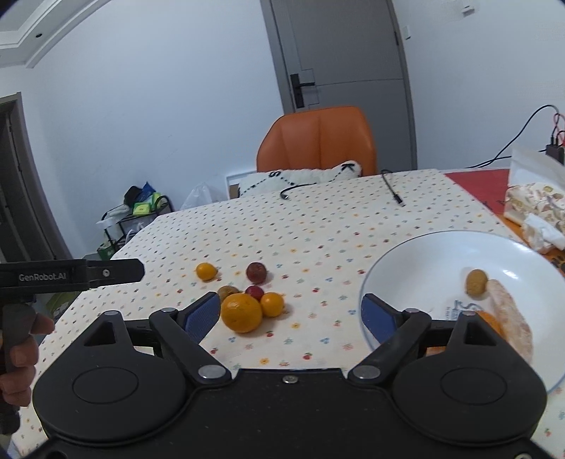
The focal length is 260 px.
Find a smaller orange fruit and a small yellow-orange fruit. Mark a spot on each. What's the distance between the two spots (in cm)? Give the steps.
Smaller orange fruit: at (272, 304), depth ~ 24.5 cm
Small yellow-orange fruit: at (206, 271), depth ~ 32.5 cm
Offset across the image ~ 9.3 cm
Depth offset = 32.5 - 24.5 = 8.0 cm
Total distance = sqrt(offset across the image**2 + depth offset**2) = sqrt(9.3**2 + 8.0**2) = 12.3 cm
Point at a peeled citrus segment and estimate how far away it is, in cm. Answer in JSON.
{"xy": [509, 314], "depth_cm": 14.2}
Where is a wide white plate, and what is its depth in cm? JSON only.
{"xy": [424, 261], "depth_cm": 24.4}
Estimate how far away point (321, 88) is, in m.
1.514
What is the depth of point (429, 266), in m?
0.243
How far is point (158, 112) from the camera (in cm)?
158.7
